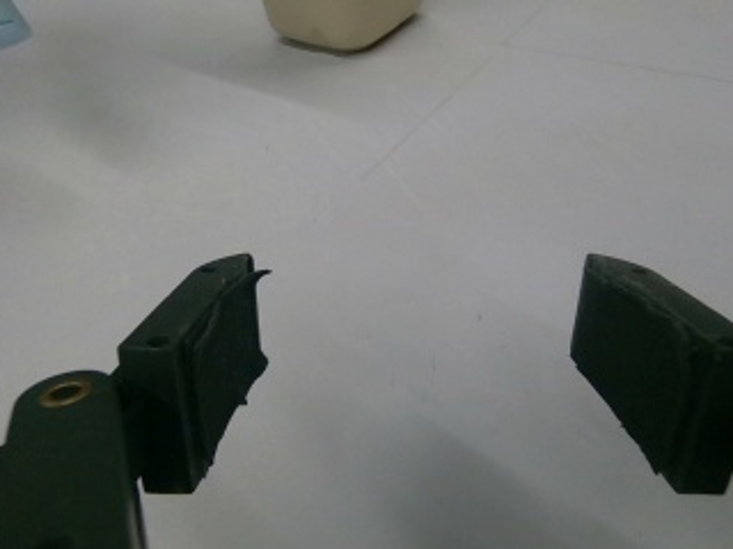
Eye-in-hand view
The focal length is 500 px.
In the depth comparison of the spot at <720, 298> and the spot at <576, 33>, the closer one is the spot at <720, 298>.
In the depth comparison of the spot at <49, 211> and the spot at <328, 65>, the closer one is the spot at <49, 211>.
In the depth comparison of the spot at <154, 284> and the spot at <411, 499>, the closer one is the spot at <411, 499>.
The spot at <658, 209> has a depth from the camera of 17.6cm.
The segment joining the spot at <154, 284> and the spot at <49, 211> has a length of 8.4cm.
The straight-line distance between the spot at <576, 33> and the spot at <411, 499> is 26.4cm.
